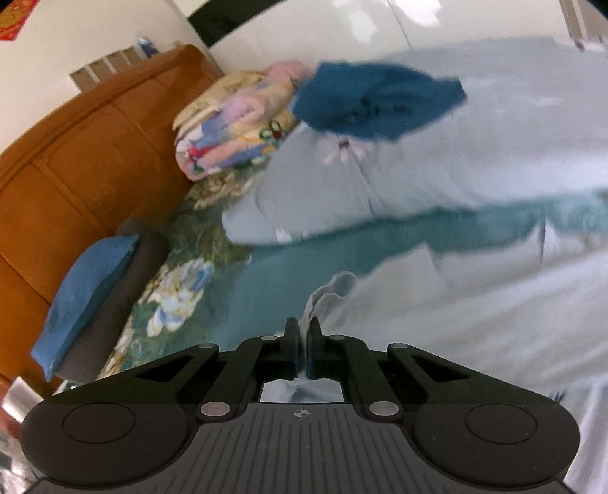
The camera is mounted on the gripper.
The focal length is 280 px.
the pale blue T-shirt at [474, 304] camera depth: 22.6 cm.
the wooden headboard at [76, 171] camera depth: 63.4 cm.
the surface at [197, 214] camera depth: 76.4 cm.
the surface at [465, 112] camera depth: 39.2 cm.
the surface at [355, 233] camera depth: 39.2 cm.
